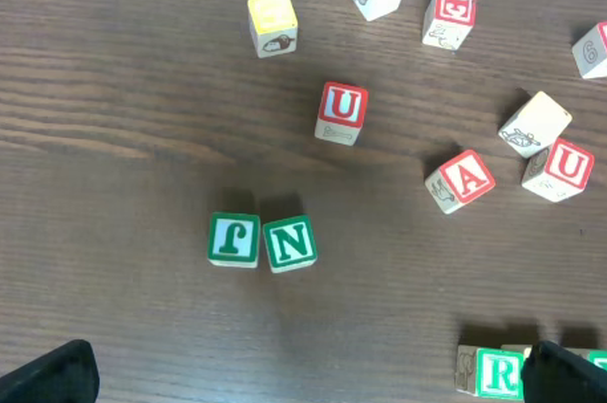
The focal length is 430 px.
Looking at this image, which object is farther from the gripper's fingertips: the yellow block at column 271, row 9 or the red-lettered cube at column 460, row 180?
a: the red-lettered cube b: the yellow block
b

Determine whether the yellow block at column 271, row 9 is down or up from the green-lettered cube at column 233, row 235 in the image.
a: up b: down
a

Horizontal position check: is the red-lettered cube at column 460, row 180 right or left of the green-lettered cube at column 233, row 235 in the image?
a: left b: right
b

